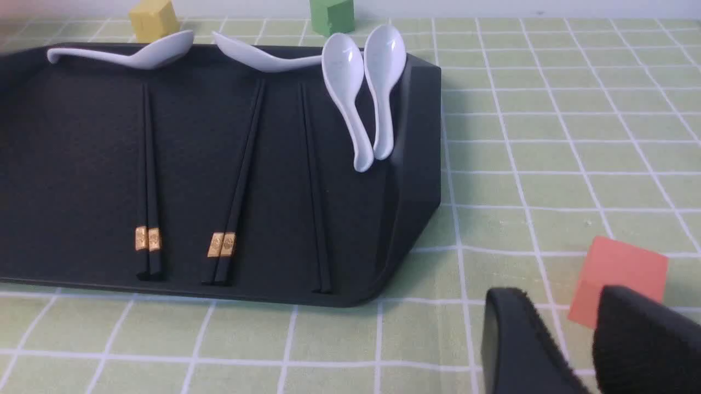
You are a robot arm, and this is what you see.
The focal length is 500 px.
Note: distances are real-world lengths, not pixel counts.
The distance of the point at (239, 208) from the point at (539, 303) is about 20 cm.
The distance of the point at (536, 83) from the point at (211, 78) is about 31 cm.
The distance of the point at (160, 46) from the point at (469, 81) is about 29 cm.
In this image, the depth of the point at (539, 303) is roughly 28 cm.
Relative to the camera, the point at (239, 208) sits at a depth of 35 cm.
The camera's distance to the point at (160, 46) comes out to 47 cm.
